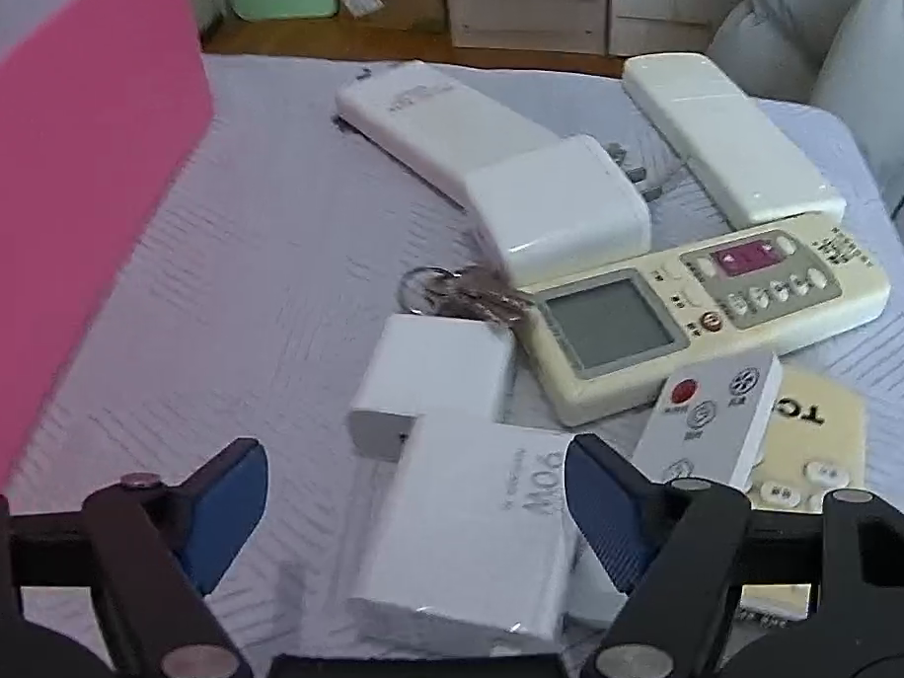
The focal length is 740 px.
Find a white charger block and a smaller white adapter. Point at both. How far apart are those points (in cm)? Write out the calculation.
White charger block: pixel (477, 536), depth ≈ 16.5 cm
Smaller white adapter: pixel (432, 378), depth ≈ 21.0 cm
Offset in the image plane ≈ 3.4 cm
Depth offset = 21.0 − 16.5 = 4.5 cm
Straight-line distance = √(offset in the image plane² + depth offset²) = √(3.4² + 4.5²) = 5.6 cm
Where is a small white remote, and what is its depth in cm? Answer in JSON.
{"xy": [709, 417], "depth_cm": 18.5}
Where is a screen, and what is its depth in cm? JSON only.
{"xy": [611, 323], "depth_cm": 22.7}
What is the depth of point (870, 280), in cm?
23.0
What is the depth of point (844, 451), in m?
0.18
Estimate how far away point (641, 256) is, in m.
0.25
